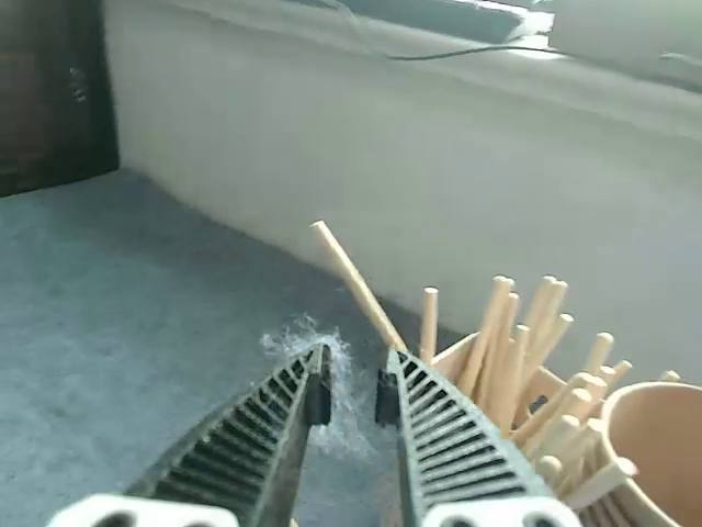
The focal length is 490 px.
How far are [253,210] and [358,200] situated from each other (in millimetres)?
149

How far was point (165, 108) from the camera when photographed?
0.59m

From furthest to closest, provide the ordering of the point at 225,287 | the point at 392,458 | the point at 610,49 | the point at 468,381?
1. the point at 225,287
2. the point at 392,458
3. the point at 610,49
4. the point at 468,381

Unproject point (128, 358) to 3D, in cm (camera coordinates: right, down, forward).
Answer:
(-19.4, 7.8, 40.9)

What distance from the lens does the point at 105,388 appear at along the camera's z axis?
14.93 inches

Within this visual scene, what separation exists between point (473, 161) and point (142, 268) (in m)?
0.35

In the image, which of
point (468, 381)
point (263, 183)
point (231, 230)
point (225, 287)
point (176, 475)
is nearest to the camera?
point (176, 475)

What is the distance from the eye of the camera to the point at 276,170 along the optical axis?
54.0 centimetres

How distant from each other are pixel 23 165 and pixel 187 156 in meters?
0.20

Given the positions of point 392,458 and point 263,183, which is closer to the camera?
point 392,458

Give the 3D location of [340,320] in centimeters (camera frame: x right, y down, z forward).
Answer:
(-2.3, 5.6, 49.3)

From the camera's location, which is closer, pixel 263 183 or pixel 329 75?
pixel 329 75

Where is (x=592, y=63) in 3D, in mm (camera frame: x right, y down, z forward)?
(153, -134, 332)

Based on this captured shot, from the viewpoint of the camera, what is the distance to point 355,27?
15.25 inches

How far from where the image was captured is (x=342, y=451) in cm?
36.3

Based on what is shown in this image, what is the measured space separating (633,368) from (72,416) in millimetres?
442

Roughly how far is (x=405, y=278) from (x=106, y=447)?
0.30 metres

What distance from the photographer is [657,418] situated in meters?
0.19

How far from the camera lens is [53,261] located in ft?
1.65

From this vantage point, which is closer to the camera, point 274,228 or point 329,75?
point 329,75

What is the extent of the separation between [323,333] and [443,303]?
125 millimetres

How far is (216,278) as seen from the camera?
52.1cm

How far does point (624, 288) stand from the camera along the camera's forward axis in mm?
401
